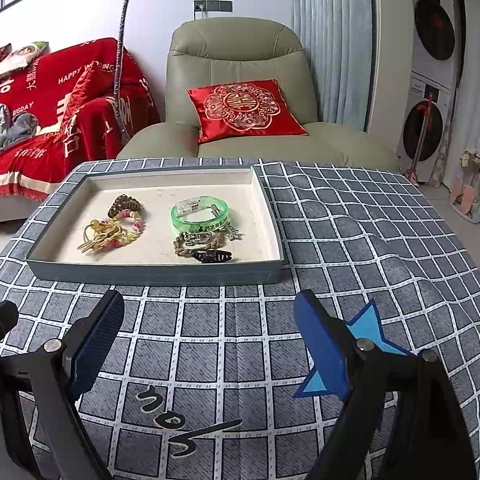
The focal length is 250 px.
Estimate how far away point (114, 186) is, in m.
0.414
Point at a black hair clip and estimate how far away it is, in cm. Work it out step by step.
Pixel: (213, 255)
Edge pixels: (191, 256), (232, 256)
Size in pixels = 232 - 191 = 41 px
Real size ≈ 4.5 cm
Distance from the camera = focal length * real size / size in pixels = 250 * 4.5 / 41 = 27.4 cm
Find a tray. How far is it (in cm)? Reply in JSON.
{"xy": [140, 266], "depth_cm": 23.3}
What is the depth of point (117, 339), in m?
0.206
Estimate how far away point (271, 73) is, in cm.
106.7
